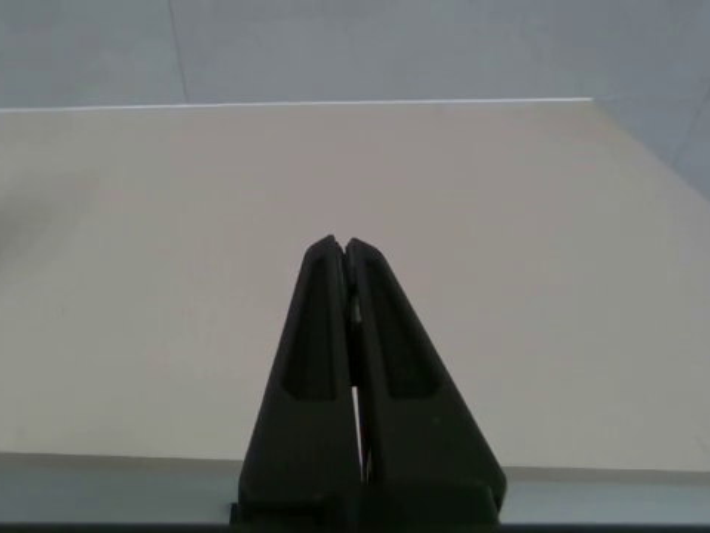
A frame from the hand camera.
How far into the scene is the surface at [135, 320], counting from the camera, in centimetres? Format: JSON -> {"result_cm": 35.5}
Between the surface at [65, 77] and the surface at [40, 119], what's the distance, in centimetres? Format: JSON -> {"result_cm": 16.2}
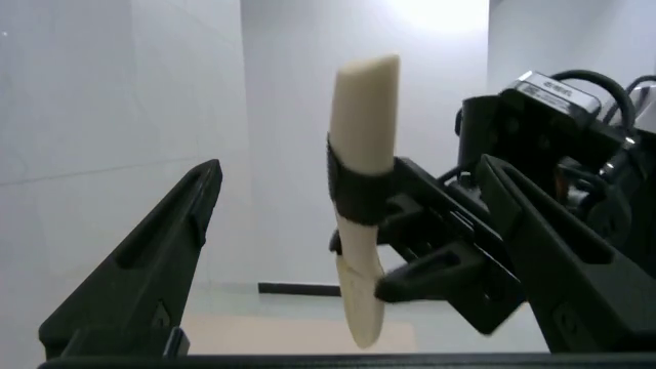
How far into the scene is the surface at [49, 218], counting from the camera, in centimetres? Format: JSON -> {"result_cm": 50.1}
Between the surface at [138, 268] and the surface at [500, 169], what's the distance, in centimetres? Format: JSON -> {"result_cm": 11.5}
